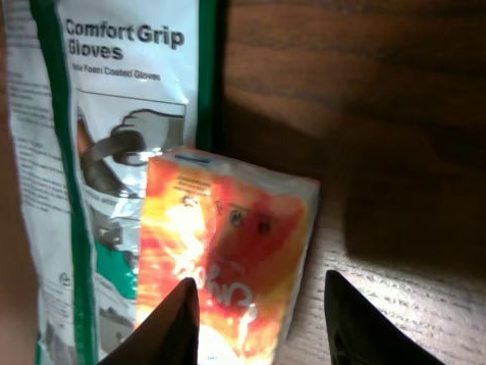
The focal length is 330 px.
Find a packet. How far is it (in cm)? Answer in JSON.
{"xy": [228, 215], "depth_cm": 9.2}
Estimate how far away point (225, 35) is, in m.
0.111
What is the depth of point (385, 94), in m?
0.091
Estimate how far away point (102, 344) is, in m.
0.171
